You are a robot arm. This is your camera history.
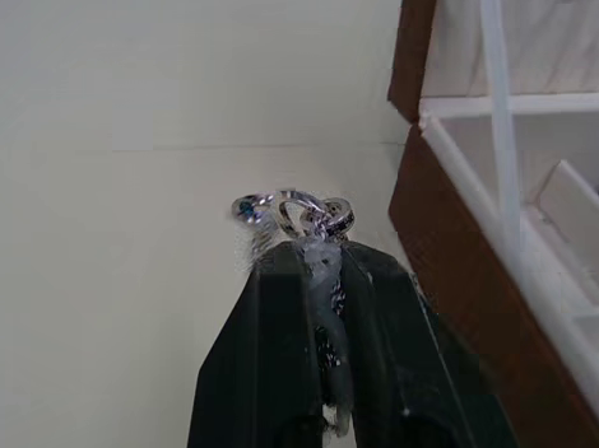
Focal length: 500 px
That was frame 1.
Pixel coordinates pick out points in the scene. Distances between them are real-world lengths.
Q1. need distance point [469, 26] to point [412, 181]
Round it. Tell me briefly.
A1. Close to 7cm.

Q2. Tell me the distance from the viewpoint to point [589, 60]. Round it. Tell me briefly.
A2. Estimated at 23cm.

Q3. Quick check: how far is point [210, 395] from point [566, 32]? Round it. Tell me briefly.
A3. That's roughly 23cm.

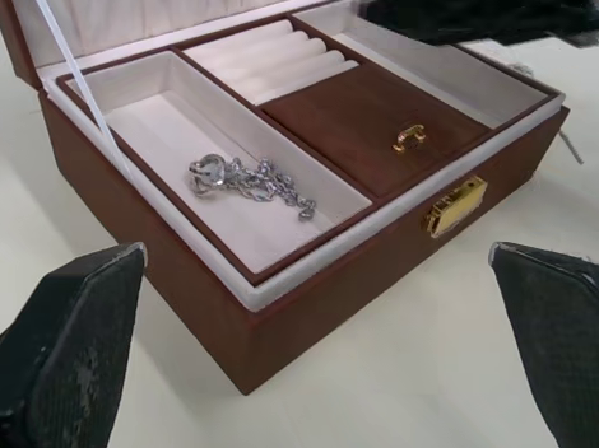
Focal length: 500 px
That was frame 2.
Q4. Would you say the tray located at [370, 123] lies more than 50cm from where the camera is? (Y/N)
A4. N

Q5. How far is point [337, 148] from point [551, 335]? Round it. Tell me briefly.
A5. The distance is about 15cm.

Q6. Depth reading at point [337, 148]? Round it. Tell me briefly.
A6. 22cm or so.

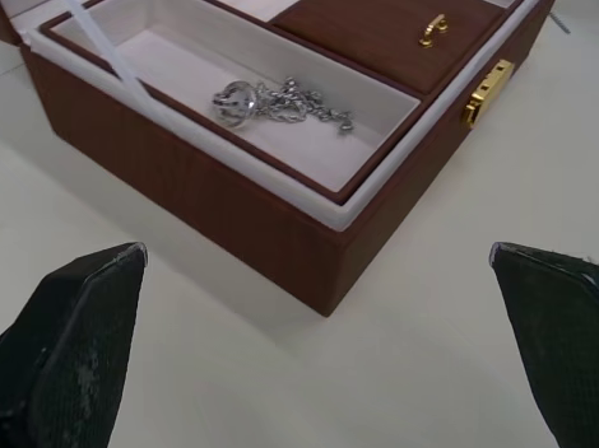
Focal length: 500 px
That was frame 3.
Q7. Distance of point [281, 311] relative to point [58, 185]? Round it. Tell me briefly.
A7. About 12cm, straight-line.

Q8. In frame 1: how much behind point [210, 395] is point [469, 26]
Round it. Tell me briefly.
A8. About 15cm further away.

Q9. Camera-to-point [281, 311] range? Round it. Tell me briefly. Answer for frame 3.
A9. Close to 20cm.

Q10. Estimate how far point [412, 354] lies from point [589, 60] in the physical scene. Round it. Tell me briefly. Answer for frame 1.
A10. Around 22cm, point to point.

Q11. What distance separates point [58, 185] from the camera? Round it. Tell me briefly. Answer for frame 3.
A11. About 23cm.

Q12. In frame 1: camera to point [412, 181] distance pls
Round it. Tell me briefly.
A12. Looks like 22cm.

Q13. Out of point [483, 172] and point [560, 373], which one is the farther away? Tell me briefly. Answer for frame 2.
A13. Point [483, 172] lies farther out.

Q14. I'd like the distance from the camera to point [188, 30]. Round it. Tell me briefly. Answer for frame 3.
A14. The depth is 24cm.

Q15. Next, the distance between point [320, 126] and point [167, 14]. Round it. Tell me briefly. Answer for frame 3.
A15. Estimated: 10cm.

